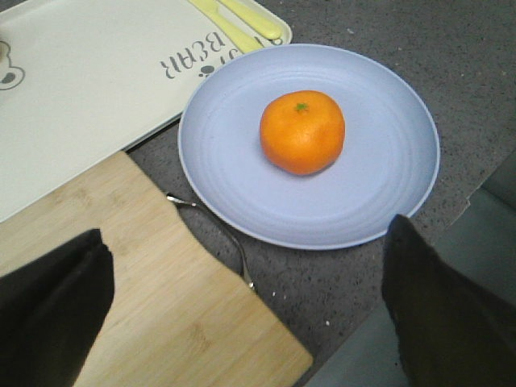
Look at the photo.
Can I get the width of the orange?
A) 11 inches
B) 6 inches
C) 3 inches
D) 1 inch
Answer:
C
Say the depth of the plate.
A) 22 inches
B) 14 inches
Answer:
B
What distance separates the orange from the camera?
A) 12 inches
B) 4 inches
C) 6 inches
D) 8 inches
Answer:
A
